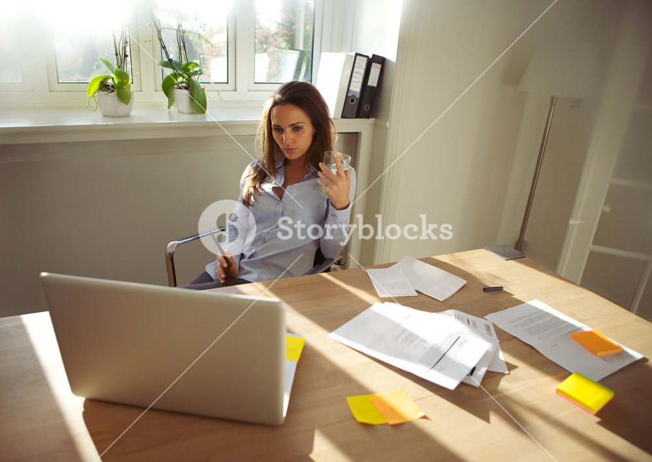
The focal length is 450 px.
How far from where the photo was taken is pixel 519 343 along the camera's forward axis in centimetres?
113

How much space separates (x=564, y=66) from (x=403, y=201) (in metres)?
1.03

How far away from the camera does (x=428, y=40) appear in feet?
6.99

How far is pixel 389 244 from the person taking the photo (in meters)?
2.50

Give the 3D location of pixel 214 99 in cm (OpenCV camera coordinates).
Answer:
(-57, -68, 232)

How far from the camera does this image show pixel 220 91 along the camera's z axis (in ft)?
7.66

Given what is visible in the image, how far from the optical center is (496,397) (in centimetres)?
95

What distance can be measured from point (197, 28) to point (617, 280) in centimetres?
251

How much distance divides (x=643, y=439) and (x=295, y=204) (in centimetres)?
125

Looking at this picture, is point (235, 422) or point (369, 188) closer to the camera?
point (235, 422)

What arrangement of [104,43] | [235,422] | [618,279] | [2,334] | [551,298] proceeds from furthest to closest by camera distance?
1. [618,279]
2. [104,43]
3. [551,298]
4. [2,334]
5. [235,422]

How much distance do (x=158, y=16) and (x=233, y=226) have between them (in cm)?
108

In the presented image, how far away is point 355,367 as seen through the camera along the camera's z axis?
39.4 inches

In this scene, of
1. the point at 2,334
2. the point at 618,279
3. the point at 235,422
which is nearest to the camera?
the point at 235,422

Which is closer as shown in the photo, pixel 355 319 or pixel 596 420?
pixel 596 420

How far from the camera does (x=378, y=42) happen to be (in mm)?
2205

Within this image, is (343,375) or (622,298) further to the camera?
(622,298)

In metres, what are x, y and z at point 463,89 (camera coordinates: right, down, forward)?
(0.71, -0.73, 2.33)

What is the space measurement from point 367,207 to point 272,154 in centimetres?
84

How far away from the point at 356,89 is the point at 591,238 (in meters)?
1.54

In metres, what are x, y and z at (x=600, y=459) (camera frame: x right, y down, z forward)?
(0.50, 0.42, 0.82)

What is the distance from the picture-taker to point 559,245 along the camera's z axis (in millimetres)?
2619

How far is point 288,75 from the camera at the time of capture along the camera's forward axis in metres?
2.47
